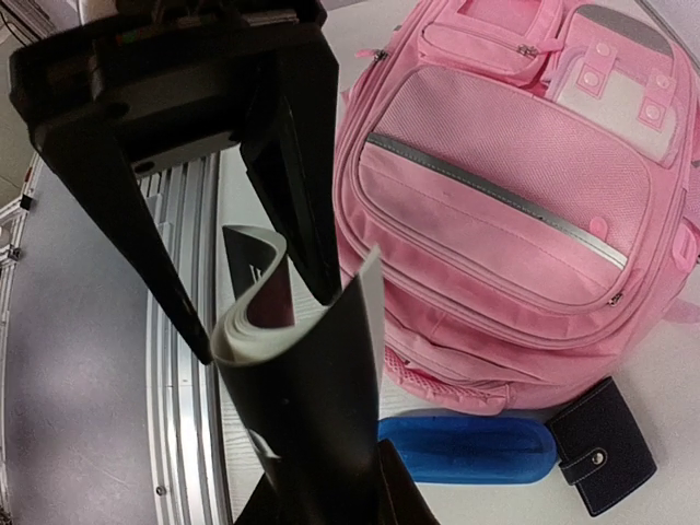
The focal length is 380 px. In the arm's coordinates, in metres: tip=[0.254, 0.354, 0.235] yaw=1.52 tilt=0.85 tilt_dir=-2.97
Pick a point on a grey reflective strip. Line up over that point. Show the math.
Grey reflective strip: pixel (385, 142)
Where the gripper would land: (412, 414)
Gap right in the picture ≈ 0.002 m
Gap up in the picture ≈ 0.196 m
Picture right, in the arm's axes = (cos(yaw), sin(yaw)) = (cos(1.52), sin(1.52)) = (0.051, 0.999)
Picture up, in the arm's axes = (-sin(yaw), cos(yaw)) = (-0.999, 0.051)
Move = gap right × picture right + gap up × picture up = 0.002 × (0.051, 0.999) + 0.196 × (-0.999, 0.051) = (-0.196, 0.012) m
Target = tip + move = (0.254, 0.354) + (-0.196, 0.012) = (0.058, 0.366) m
Length of the move = √((-0.196)² + 0.012²) = 0.196 m
Lined up already (within 0.02 m)? 0.196 ≥ 0.02, so no
